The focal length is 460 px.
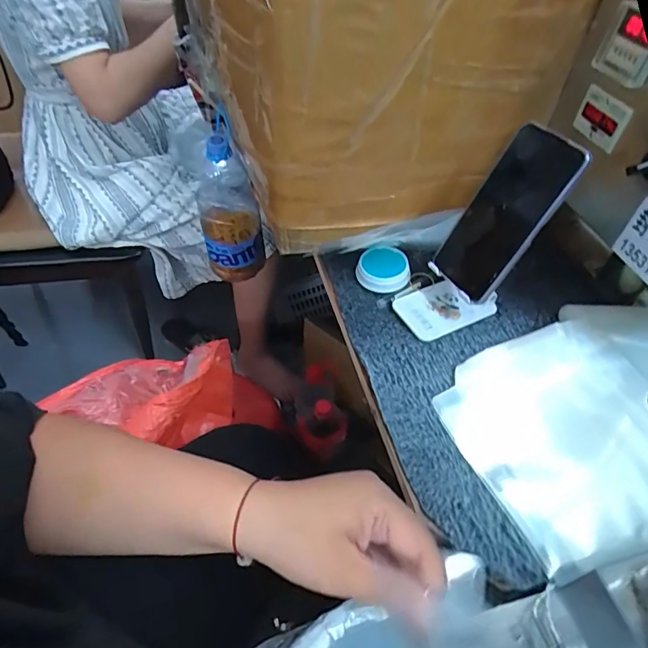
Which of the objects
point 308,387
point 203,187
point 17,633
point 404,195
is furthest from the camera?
point 203,187

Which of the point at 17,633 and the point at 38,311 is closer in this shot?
the point at 17,633

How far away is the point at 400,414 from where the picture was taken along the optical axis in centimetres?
43.7

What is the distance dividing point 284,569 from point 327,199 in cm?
37.9

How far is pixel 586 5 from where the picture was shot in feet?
1.35

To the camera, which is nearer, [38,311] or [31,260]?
[31,260]

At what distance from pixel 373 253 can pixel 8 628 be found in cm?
45.4

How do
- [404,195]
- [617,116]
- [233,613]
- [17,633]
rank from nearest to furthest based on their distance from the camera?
1. [17,633]
2. [617,116]
3. [404,195]
4. [233,613]

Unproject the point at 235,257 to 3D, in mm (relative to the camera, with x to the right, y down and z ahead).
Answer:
(-144, -109, 757)

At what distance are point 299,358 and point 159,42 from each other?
0.81 meters

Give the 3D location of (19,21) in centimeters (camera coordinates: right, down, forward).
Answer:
(-49.2, -48.9, 74.9)

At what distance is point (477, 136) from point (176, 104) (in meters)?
0.95

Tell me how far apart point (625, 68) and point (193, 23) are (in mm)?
452

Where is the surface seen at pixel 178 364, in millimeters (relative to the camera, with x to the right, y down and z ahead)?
(-271, 76, 861)

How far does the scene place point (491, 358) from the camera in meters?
0.46

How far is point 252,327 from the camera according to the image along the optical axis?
4.117ft

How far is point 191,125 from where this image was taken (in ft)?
3.81

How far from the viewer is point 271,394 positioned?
1.15 meters

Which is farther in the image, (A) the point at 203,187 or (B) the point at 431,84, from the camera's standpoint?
(A) the point at 203,187

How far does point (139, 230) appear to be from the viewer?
961 millimetres

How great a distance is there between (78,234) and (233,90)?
0.55 meters

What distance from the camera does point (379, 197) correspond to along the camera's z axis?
527 millimetres

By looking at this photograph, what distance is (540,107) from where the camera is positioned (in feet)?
1.56
